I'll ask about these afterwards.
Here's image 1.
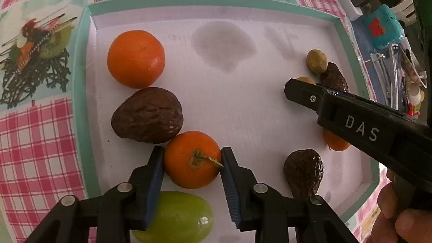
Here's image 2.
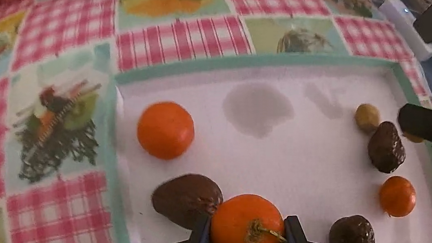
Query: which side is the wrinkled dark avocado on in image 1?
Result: Left
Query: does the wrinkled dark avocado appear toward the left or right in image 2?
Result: Right
